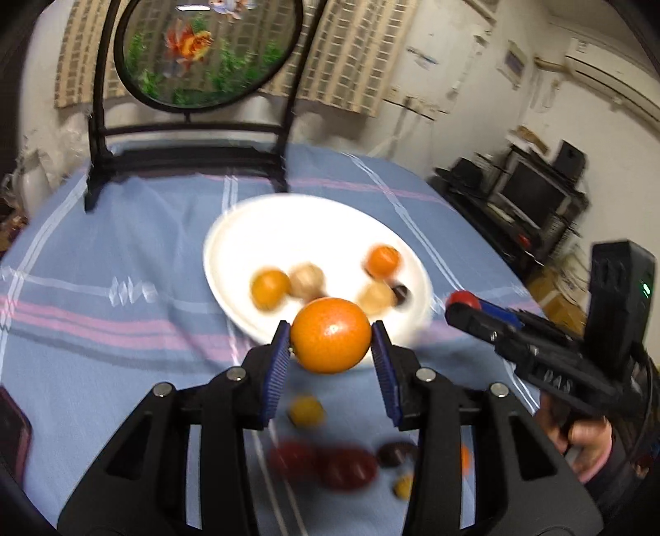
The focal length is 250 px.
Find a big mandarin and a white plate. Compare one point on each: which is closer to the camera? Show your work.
Big mandarin: pixel (331, 330), depth ~ 10.5 cm
White plate: pixel (283, 231), depth ~ 32.6 cm
Depths: 10.5 < 32.6
Closer to the camera: big mandarin
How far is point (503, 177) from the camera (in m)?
1.271
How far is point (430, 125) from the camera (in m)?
1.133
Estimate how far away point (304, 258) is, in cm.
30.5
